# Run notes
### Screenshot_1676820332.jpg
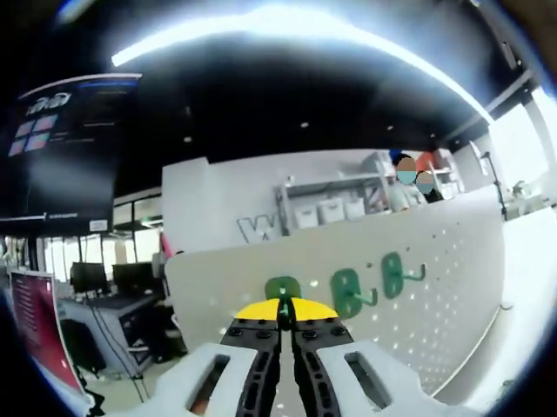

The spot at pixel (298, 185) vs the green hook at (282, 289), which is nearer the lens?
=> green hook at (282, 289)
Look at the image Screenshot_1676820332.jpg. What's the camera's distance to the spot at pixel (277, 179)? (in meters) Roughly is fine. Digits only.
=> 2.7
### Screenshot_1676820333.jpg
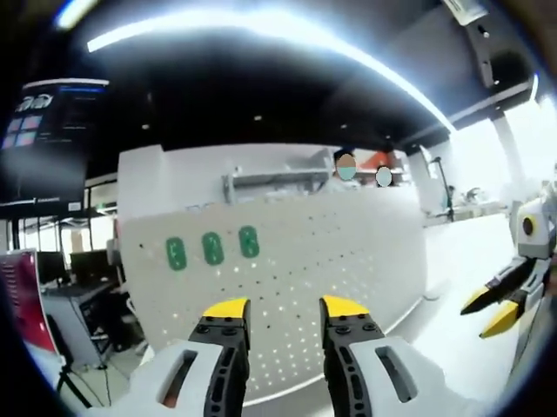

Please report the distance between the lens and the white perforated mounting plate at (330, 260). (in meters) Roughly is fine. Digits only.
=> 0.3
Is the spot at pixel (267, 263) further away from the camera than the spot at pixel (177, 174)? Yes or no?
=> no
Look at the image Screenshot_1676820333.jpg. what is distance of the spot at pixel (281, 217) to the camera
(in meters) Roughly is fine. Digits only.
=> 0.3
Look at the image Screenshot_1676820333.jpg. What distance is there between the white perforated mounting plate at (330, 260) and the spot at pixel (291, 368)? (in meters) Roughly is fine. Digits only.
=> 0.2
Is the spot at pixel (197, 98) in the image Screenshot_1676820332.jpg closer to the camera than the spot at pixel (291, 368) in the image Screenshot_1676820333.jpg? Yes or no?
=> no
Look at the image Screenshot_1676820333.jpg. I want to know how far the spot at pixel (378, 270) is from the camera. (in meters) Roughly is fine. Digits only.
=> 0.3
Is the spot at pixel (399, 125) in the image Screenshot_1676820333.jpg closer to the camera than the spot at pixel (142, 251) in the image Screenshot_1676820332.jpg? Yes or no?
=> no
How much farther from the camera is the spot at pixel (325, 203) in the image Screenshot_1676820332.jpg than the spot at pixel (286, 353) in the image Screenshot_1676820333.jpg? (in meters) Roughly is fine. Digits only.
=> 1.9
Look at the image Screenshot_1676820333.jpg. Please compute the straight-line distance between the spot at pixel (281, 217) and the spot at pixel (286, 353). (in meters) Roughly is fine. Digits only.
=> 0.2
